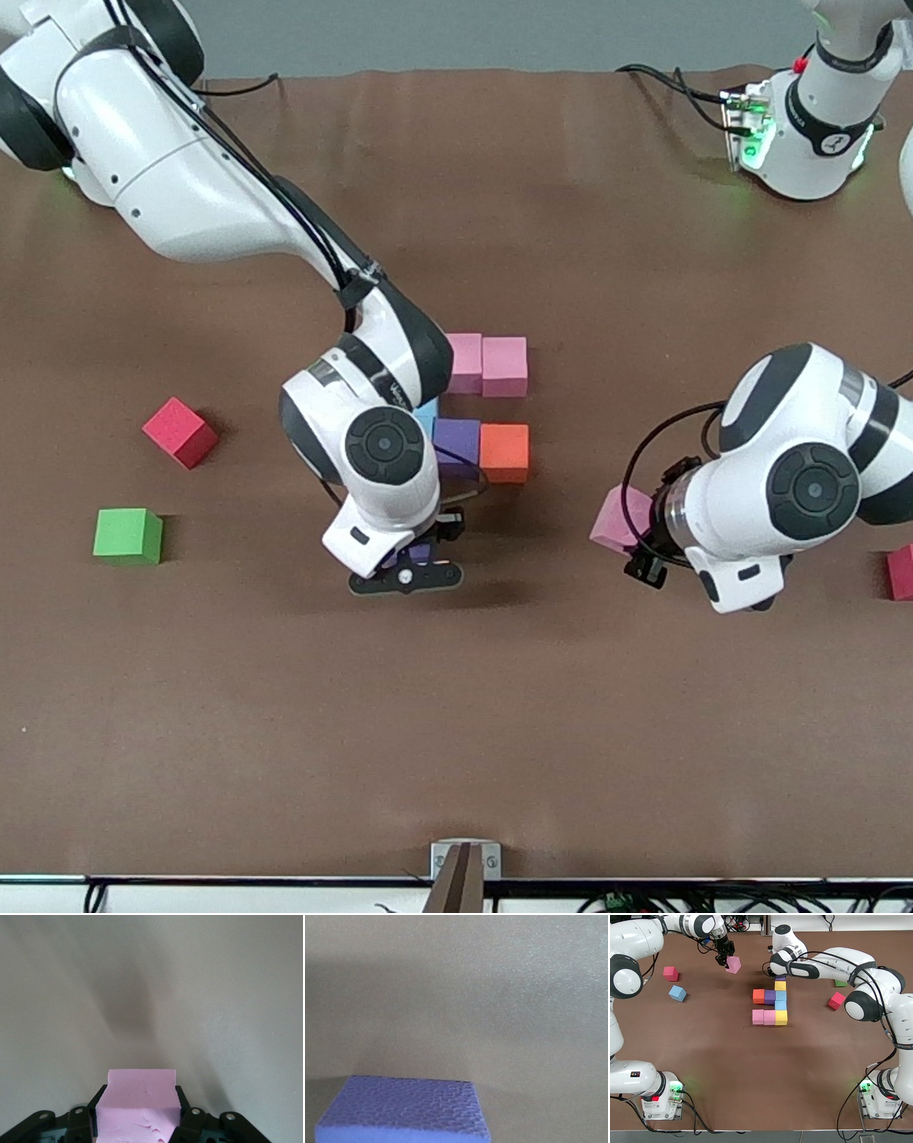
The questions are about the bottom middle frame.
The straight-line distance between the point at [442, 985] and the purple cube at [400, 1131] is 79 mm.
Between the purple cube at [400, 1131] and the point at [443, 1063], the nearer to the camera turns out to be the purple cube at [400, 1131].
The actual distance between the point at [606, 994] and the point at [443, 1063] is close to 88 mm.
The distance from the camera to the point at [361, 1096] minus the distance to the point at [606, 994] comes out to -36 mm.
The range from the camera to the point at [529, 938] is 173 mm.
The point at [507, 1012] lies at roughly 177 mm from the camera.
